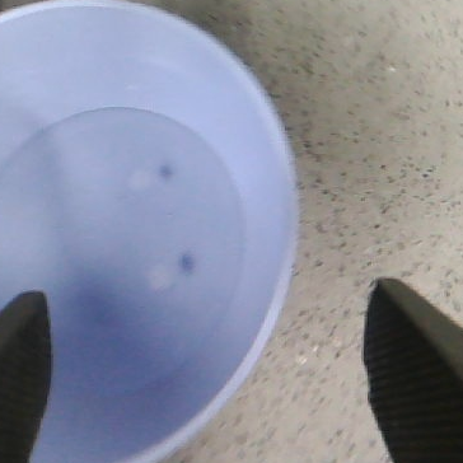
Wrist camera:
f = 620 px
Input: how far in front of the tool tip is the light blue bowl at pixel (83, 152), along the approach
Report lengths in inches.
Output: 5.4 in
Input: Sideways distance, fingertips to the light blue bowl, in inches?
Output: Left by 2.0 in
